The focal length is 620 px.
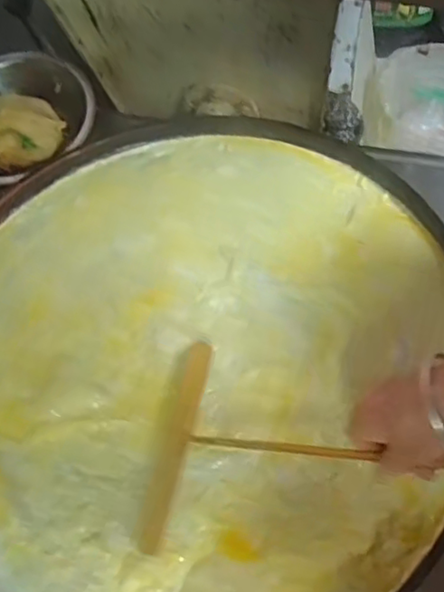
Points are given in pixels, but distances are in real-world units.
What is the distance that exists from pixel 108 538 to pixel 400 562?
244mm

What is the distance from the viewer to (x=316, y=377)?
562mm

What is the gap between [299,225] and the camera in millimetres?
640

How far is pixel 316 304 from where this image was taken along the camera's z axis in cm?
59.1

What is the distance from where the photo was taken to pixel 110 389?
0.595 m

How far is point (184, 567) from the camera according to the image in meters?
0.518

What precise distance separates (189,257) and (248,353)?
4.78 inches

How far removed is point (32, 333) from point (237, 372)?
0.197 meters

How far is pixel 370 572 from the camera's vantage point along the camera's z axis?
48.8cm

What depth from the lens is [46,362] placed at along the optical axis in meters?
0.610

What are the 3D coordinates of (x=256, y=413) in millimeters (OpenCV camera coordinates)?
(35, 105, 561)

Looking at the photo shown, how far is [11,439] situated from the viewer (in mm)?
590

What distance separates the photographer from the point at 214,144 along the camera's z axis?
0.692 m

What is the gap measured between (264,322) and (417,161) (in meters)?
0.277

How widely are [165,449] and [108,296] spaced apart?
0.532 ft

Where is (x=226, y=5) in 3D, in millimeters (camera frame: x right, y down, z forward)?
(12, -371, 803)

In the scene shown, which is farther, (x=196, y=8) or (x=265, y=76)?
(x=265, y=76)

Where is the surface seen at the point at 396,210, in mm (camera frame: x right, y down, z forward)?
(183, -89, 619)

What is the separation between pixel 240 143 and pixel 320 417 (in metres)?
0.315
